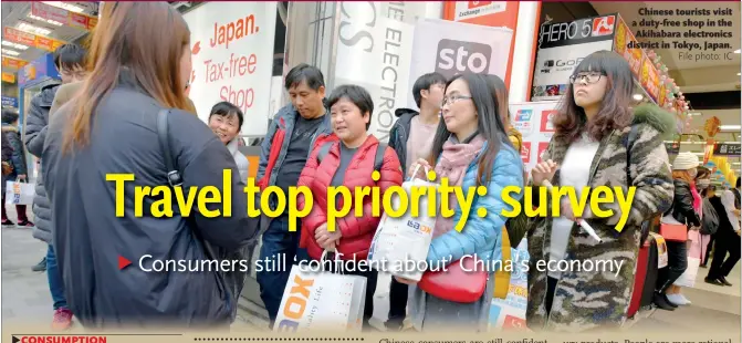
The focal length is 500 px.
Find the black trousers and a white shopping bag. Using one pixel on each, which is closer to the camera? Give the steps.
Black trousers: at (672, 264), depth ~ 468.9 cm
White shopping bag: at (405, 236), depth ~ 178.4 cm
Depths: 178.4 < 468.9
Closer to the camera: white shopping bag
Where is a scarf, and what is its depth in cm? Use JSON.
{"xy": [455, 173], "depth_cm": 190.9}
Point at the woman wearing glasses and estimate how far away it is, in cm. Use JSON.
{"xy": [595, 164], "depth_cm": 191.3}
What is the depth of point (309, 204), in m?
2.307
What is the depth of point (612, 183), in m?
1.871
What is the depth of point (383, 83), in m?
3.801
